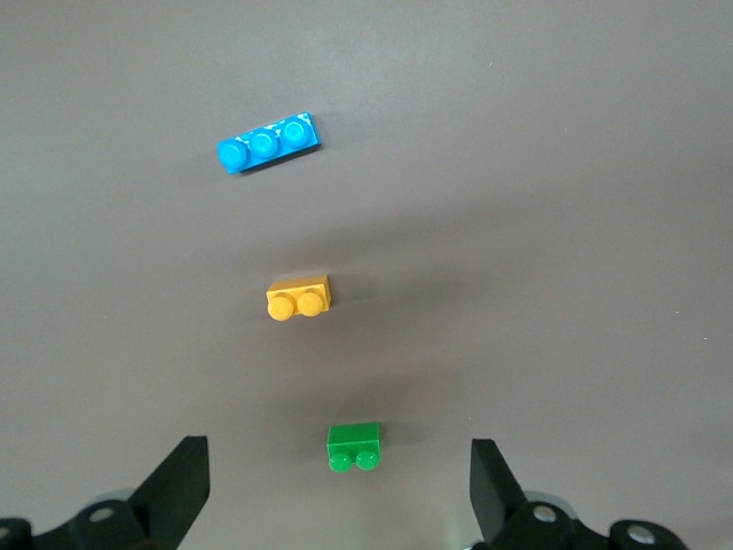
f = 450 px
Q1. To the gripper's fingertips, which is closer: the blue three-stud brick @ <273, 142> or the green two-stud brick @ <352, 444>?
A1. blue three-stud brick

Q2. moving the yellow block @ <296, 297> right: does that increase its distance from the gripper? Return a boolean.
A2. False

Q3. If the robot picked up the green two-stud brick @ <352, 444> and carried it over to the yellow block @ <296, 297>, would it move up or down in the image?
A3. up

